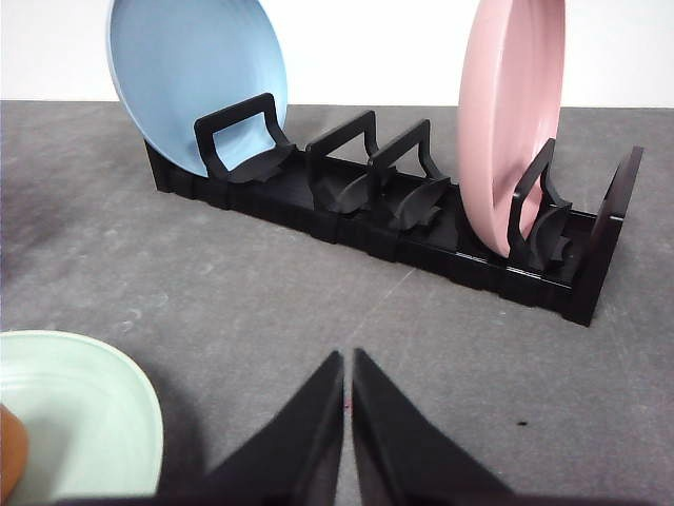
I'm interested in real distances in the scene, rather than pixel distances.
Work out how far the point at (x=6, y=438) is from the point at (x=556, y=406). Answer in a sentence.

The 3D distance between the point at (x=6, y=438) and the point at (x=556, y=406) comes to 10.3 inches.

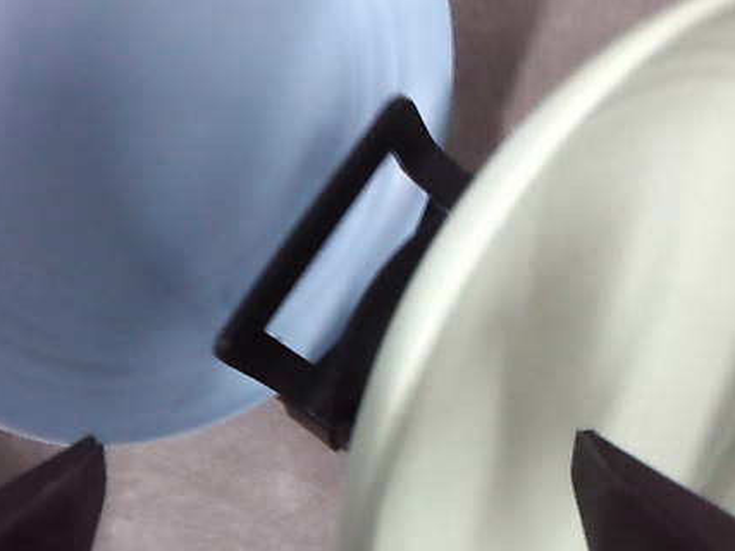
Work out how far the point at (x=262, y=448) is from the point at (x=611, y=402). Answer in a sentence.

The 3D distance between the point at (x=262, y=448) and the point at (x=611, y=402) comes to 6.5 inches.

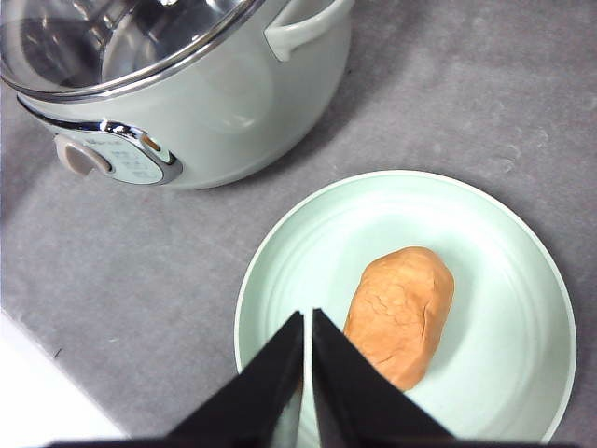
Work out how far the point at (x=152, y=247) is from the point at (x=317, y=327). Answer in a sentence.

The 3D distance between the point at (x=152, y=247) and the point at (x=317, y=327) comes to 10.8 inches.

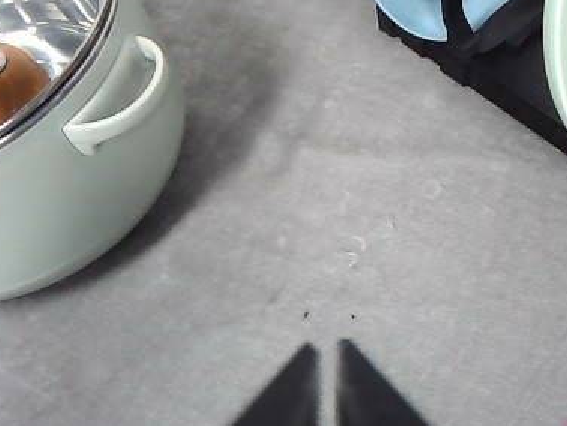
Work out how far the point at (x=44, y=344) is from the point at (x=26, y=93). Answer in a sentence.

The 3D distance between the point at (x=44, y=344) and the point at (x=26, y=93) comes to 6.3 inches.

